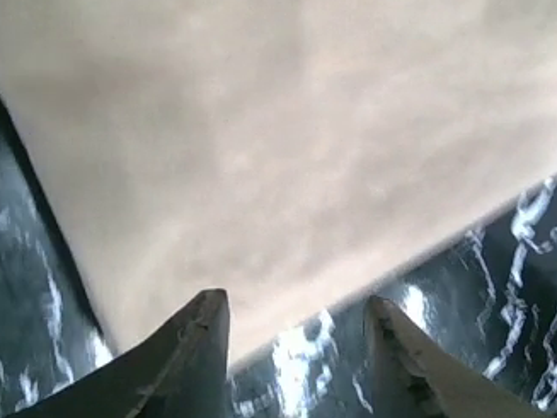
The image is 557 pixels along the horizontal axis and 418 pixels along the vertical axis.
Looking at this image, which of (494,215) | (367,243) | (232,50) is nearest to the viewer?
(232,50)

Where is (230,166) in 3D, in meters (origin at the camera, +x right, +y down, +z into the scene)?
(-0.014, -0.012, 0.193)

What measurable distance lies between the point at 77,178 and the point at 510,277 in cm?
23.9

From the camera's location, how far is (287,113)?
0.196 meters

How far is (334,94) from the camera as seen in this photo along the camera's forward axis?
0.203 meters

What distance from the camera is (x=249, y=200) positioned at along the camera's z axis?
0.201 m

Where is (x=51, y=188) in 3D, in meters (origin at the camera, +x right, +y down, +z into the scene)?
(-0.056, -0.005, 0.167)

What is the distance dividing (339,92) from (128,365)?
0.128m

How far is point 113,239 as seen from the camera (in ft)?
0.597

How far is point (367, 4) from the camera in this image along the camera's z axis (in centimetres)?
19.6

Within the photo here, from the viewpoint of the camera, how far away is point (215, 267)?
0.202 meters

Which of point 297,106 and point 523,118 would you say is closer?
point 297,106

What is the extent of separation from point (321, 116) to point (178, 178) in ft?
0.160

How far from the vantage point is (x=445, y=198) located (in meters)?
0.248

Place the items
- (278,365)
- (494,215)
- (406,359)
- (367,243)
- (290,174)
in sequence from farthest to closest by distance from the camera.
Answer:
(494,215), (278,365), (367,243), (290,174), (406,359)

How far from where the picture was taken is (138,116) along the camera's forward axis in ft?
0.568

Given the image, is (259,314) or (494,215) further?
(494,215)

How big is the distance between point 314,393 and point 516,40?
6.55 inches

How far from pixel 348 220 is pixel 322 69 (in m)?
0.055

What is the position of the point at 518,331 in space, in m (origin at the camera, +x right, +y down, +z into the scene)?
(0.135, 0.069, 0.367)

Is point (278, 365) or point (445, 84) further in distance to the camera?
point (278, 365)

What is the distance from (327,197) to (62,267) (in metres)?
0.085

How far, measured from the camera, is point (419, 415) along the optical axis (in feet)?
0.272
